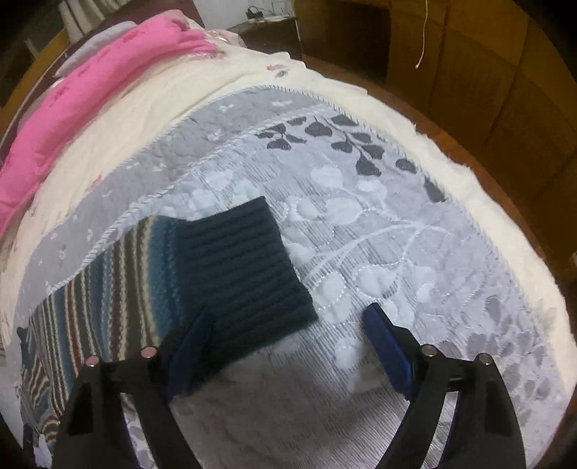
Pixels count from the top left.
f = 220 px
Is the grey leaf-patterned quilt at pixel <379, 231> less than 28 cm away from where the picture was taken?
Yes

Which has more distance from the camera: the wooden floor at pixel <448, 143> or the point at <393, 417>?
The wooden floor at pixel <448, 143>

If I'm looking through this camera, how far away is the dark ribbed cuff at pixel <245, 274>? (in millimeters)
117 mm

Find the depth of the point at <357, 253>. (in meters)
0.12 m

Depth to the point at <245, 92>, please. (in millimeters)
233 mm

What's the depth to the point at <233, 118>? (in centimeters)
20 cm

